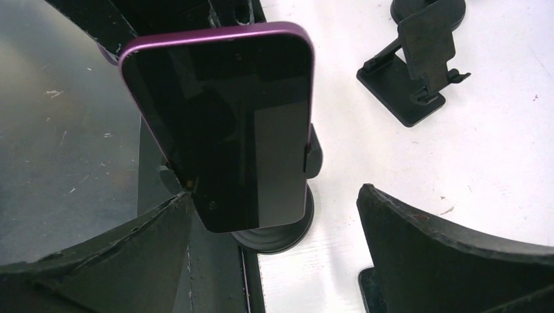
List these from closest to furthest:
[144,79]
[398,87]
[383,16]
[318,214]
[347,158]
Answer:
[144,79], [318,214], [347,158], [398,87], [383,16]

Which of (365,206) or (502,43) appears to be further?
(502,43)

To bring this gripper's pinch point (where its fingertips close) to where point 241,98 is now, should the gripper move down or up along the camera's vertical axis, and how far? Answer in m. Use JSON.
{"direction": "up", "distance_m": 0.042}

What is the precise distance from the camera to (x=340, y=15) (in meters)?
0.475

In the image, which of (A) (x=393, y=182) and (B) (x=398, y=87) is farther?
(B) (x=398, y=87)

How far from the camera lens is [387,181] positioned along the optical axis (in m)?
0.353

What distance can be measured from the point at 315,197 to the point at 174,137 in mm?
251

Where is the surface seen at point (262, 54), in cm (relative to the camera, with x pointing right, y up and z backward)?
(-0.5, 3.8, -10.2)

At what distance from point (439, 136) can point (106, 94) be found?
0.497 meters

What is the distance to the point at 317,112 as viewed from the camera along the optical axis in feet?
1.317

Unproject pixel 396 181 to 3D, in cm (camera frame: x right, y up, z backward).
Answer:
(15.0, -2.9, -35.2)

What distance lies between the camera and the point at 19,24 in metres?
0.529

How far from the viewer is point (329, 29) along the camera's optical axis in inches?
18.27

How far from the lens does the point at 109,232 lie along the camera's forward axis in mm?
89

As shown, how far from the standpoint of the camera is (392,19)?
462 millimetres

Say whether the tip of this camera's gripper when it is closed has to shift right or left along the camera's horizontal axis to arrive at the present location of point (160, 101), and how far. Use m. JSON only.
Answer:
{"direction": "left", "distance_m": 0.045}

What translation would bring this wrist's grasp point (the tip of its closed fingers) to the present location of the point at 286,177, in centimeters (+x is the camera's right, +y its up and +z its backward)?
(0.6, 0.7, -0.5)

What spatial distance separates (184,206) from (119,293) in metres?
0.062

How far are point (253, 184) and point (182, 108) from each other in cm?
5.9

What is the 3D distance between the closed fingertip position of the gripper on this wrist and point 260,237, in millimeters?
189

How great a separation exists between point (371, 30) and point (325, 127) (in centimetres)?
19.8

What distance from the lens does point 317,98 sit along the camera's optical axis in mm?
411

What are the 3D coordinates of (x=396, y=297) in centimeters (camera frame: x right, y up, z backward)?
(4.6, -5.4, -10.8)

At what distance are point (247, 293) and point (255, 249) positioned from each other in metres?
0.048

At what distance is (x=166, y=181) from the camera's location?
14.5cm

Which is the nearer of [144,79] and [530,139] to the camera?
[144,79]

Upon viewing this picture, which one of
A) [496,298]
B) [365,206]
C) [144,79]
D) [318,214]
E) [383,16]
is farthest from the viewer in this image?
[383,16]
